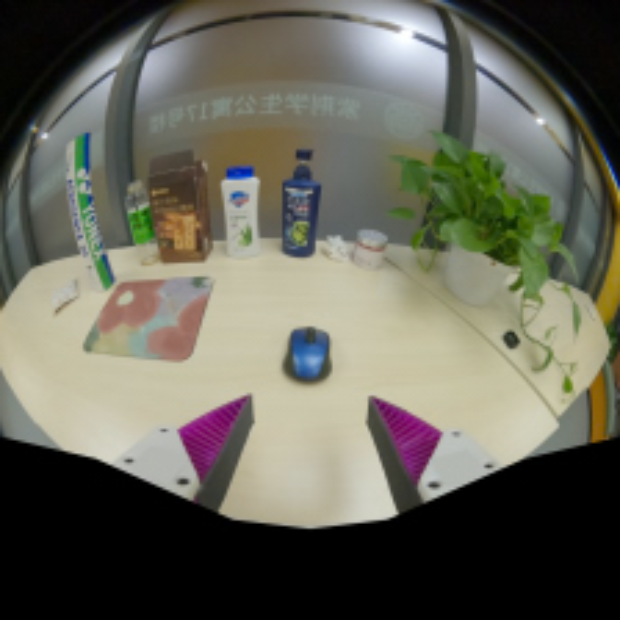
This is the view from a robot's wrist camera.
Input: Pixel <184, 460> and pixel <494, 292>: which is further from the camera?
Output: I think pixel <494, 292>.
Input: the depth at pixel <386, 341>?
Output: About 0.370 m from the camera.
Input: Let me know the depth of pixel <103, 303>.
Output: That's 0.381 m.
Input: Please report the distance between the lens and pixel <397, 267>.
Output: Estimated at 0.550 m.
Input: What's the depth to pixel <347, 153>?
Output: Roughly 0.541 m from the viewpoint.
Input: Pixel <427, 184> is how far from the camera?
Output: Estimated at 0.383 m.
Input: How far is it from pixel <397, 267> over to pixel <494, 292>?
Output: It's about 0.246 m.
